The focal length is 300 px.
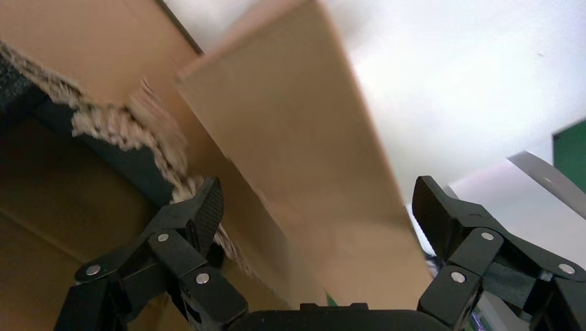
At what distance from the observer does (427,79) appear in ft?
1.094

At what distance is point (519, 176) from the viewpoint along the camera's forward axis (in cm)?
78.1

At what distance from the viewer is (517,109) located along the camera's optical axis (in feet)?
1.212

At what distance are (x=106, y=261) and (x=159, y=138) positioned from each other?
3.13 inches

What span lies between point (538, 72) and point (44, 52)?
1.461ft

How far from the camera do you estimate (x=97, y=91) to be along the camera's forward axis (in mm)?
142

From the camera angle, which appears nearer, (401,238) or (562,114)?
(401,238)

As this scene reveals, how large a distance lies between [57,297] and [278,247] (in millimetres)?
300

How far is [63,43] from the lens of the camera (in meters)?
0.136

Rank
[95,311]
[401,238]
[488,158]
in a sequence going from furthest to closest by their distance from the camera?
1. [488,158]
2. [401,238]
3. [95,311]

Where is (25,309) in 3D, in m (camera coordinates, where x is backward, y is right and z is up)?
(-0.316, -0.284, -0.149)

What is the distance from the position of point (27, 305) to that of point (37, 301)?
10mm

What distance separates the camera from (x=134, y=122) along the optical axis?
154 millimetres

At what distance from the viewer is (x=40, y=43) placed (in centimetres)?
12.5

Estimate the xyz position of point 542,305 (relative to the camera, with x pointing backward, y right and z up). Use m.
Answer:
(-0.090, 0.075, -0.042)

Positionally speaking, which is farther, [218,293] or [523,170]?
[523,170]

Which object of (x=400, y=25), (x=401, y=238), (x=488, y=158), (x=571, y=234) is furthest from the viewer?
(x=571, y=234)

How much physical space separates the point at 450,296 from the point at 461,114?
34.7cm

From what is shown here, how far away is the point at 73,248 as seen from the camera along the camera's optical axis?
0.384 meters

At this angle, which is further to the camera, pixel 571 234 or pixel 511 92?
pixel 571 234

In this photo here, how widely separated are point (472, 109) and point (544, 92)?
8.7 centimetres

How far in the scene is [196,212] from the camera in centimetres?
12.3

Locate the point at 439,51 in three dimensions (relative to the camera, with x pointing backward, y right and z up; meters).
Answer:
(-0.314, 0.153, 0.124)
